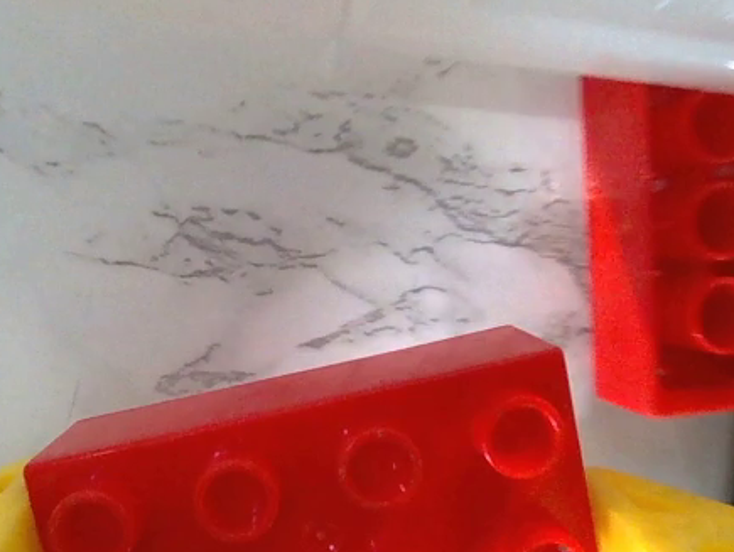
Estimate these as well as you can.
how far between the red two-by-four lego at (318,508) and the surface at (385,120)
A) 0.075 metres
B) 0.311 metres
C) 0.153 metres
A) 0.075 metres
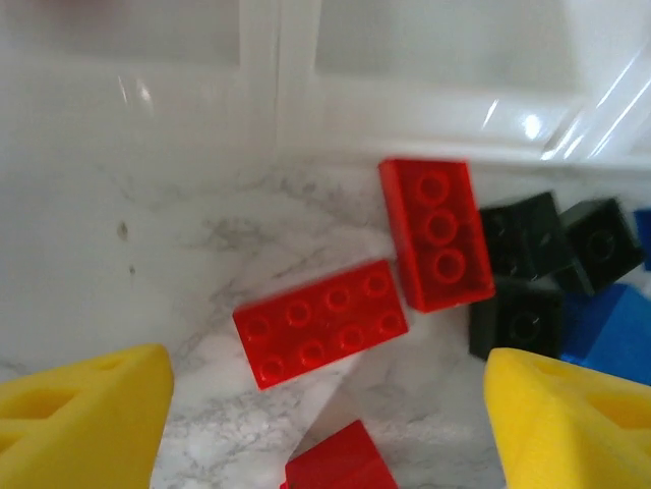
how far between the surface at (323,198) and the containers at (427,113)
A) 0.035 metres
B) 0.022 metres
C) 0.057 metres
C) 0.057 metres
